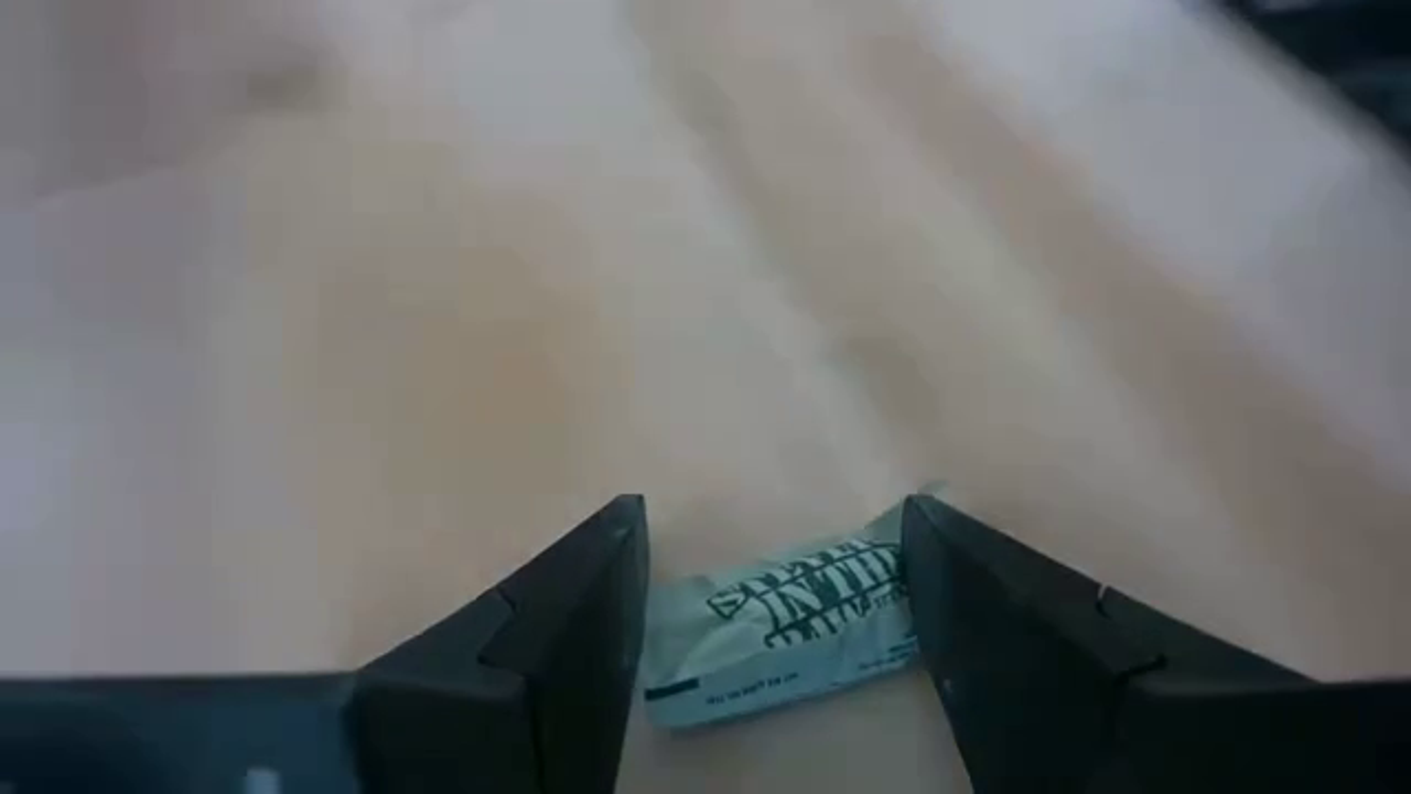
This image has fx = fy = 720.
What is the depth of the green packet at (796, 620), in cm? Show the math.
Actual size ≈ 3.8 cm
Opposite edges: (643, 671), (902, 585)
Apparent size = √((902 - 643)² + (671 - 585)²) = 273 px
Depth = focal length × actual size / apparent size = 720 × 3.8 / 273 = 10.0 cm
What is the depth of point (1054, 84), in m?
0.157
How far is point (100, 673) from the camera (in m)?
0.094
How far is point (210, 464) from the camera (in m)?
0.108
